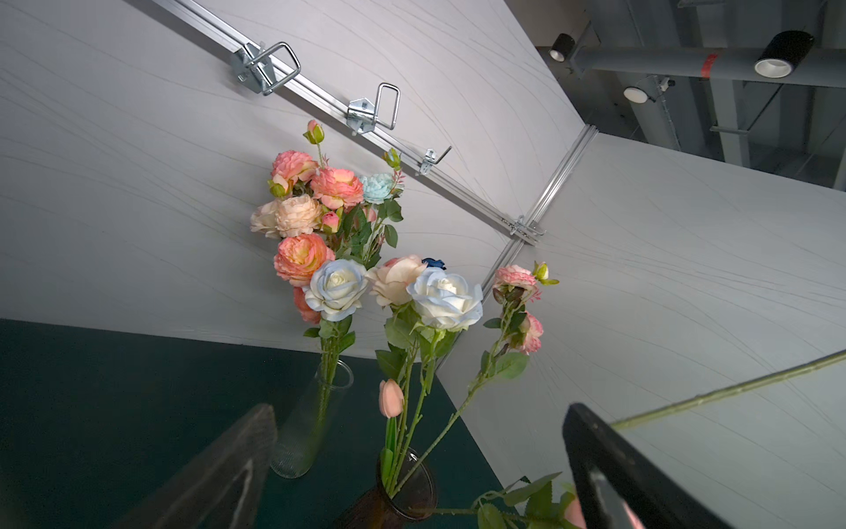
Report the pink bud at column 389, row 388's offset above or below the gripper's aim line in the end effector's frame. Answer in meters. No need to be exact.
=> down by 0.24
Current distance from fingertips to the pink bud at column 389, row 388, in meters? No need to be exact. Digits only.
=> 0.33
